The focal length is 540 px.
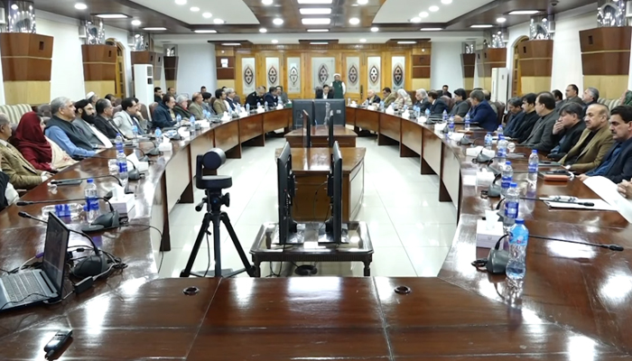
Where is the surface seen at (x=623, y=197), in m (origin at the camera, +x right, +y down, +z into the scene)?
(1.75, 0.10, 3.06)

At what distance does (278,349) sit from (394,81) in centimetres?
1614

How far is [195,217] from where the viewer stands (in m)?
4.97

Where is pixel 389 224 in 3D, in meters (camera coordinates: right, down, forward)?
(0.64, 0.38, 4.68)

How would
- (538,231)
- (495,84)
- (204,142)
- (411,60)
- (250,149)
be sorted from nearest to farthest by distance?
(538,231) < (204,142) < (250,149) < (495,84) < (411,60)

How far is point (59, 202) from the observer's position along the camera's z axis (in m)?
2.95

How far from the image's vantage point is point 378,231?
4.46 m

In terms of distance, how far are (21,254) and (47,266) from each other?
37cm

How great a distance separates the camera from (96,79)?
10578 millimetres

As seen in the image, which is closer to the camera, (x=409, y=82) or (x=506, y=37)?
(x=506, y=37)

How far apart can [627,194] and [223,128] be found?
5.59 metres

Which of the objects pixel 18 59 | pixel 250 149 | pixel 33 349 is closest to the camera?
pixel 33 349

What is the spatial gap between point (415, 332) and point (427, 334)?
3cm

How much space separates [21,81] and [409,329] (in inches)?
322

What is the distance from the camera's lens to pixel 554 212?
2709 mm

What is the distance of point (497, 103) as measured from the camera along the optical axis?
8.06 metres

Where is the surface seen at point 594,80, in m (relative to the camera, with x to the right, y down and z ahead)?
(4.23, -1.52, 8.16)

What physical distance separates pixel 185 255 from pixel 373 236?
1.47m

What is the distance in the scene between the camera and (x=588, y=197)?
3.01 meters

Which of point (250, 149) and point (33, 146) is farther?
point (250, 149)

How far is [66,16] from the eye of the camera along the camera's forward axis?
33.5ft

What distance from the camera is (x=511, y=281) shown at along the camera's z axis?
1819 mm

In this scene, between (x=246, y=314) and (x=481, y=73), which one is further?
(x=481, y=73)
